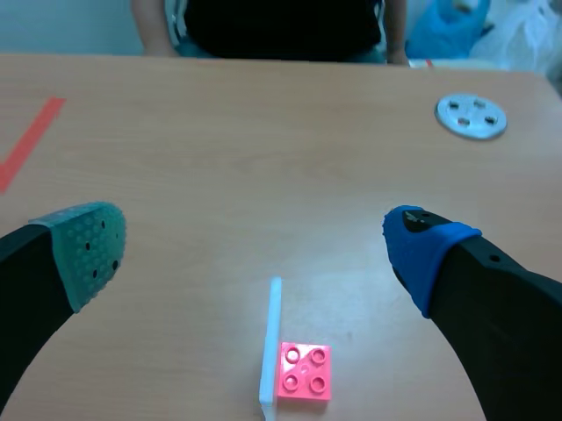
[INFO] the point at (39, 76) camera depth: 42.5cm
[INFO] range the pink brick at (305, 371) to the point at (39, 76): 47.0cm
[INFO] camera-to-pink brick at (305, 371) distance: 21.0cm
